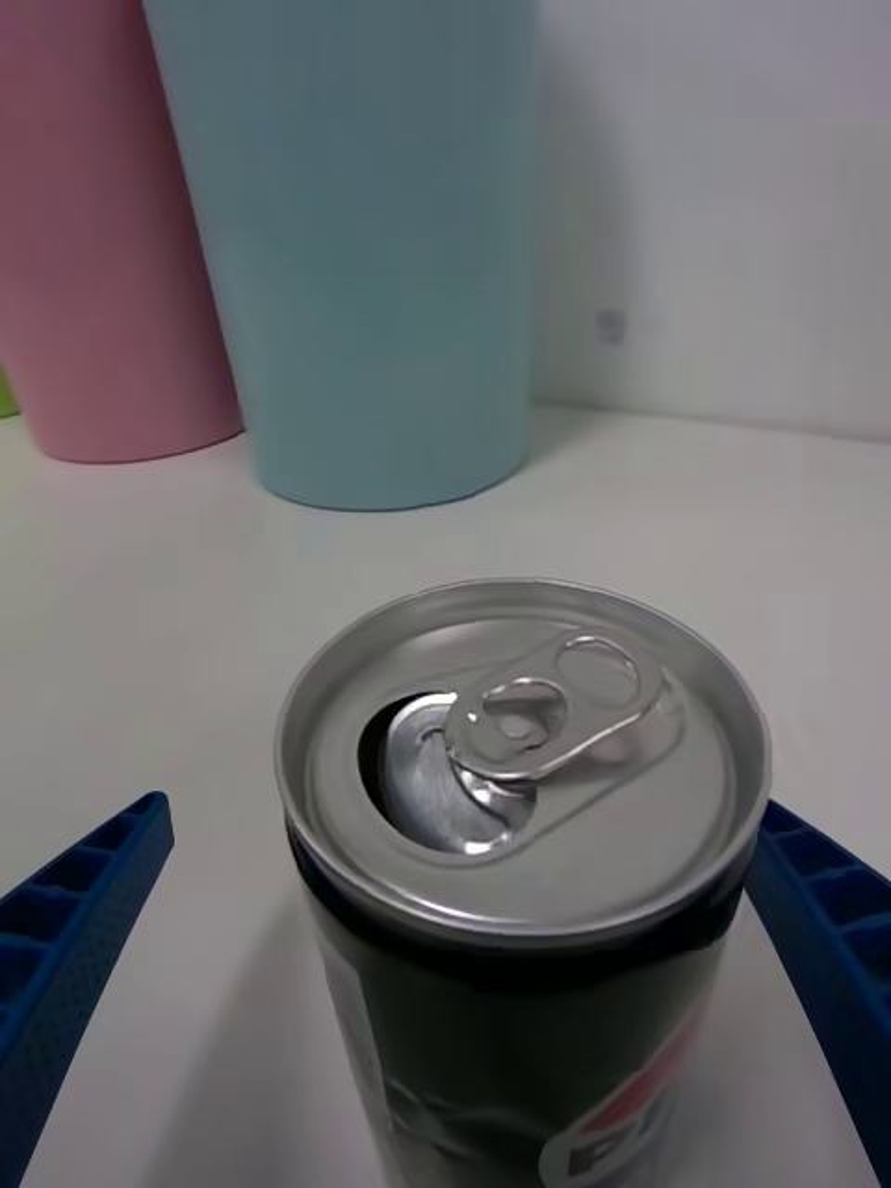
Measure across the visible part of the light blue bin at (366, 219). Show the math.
True size ≈ 13.8 cm
Edges: (206, 254), (529, 254)
Apparent size = 529 - 206 = 323 px
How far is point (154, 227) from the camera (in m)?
0.35
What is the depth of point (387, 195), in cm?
26.7
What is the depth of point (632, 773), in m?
0.07
